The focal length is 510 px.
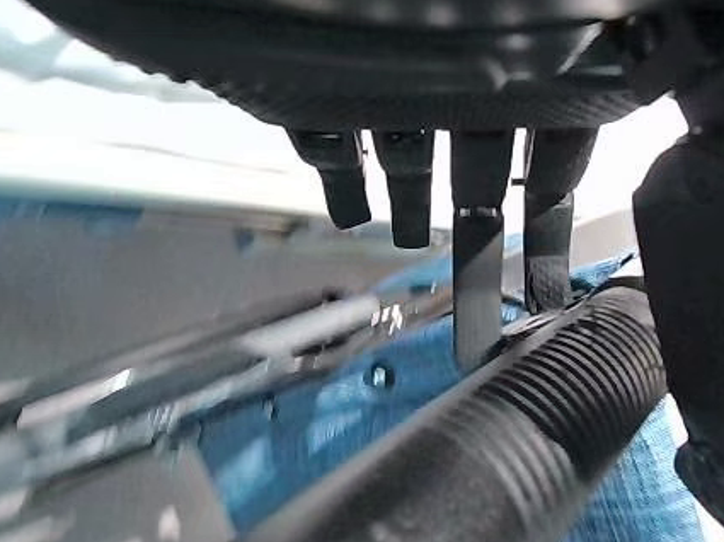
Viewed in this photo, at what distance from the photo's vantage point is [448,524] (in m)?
0.07

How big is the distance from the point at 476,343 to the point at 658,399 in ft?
0.16

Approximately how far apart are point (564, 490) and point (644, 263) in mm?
38

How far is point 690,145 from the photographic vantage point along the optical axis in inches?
1.98

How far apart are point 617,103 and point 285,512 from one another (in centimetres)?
7.1

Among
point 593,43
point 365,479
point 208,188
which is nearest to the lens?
point 593,43

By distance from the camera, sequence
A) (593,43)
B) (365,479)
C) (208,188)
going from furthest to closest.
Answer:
(208,188) → (365,479) → (593,43)

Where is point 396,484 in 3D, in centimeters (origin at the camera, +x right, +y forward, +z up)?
(0.5, 7.4, -3.1)

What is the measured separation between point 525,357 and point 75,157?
264 mm

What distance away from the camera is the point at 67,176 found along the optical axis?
28.5cm

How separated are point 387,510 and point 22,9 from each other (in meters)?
0.27

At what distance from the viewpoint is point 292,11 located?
5.2 centimetres

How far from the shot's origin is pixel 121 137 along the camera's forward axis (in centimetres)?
29.2

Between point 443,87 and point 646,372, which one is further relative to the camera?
point 646,372

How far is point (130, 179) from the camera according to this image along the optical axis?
0.984ft

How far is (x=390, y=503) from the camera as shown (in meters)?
0.07

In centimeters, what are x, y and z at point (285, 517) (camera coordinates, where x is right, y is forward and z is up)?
(-1.0, 7.3, -3.4)

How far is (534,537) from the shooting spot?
0.07 meters

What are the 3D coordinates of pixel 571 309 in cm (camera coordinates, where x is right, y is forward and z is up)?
(5.0, 11.7, -0.9)

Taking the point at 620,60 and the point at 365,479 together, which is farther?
the point at 365,479

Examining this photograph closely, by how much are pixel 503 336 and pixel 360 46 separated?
9.1 cm

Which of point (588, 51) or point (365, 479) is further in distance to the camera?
point (365, 479)

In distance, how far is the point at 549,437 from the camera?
78mm
